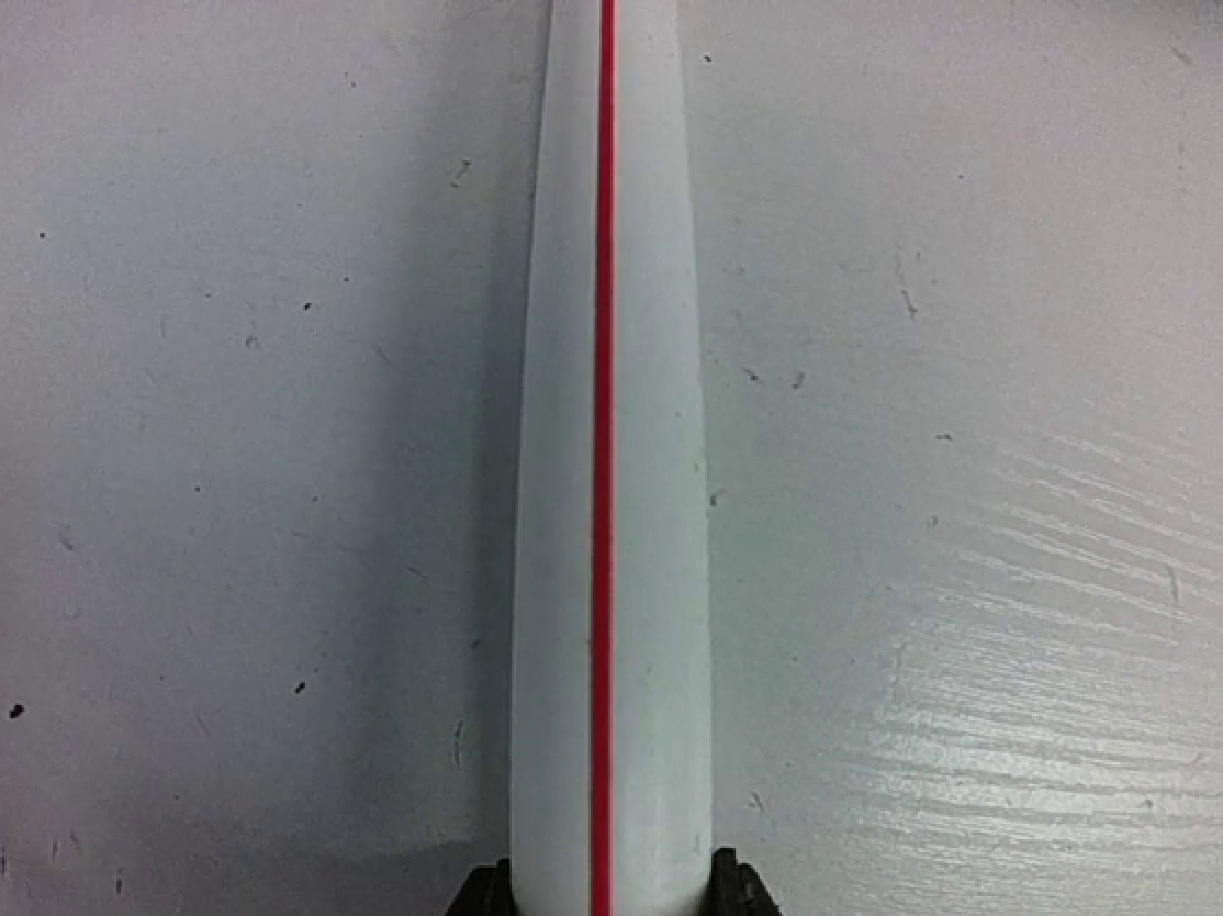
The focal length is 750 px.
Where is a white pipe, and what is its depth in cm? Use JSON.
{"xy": [655, 796], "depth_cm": 9.8}
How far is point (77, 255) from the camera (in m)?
0.142
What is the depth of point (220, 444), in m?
0.122
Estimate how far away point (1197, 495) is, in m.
0.105
